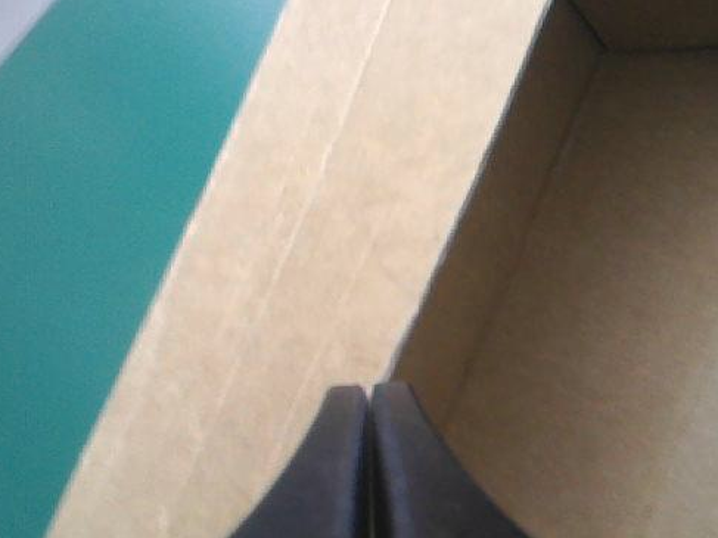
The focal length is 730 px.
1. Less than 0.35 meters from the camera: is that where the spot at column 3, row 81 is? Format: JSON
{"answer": false}
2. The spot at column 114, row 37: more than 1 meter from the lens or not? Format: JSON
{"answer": false}
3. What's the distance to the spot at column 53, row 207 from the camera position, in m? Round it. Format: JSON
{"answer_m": 0.52}
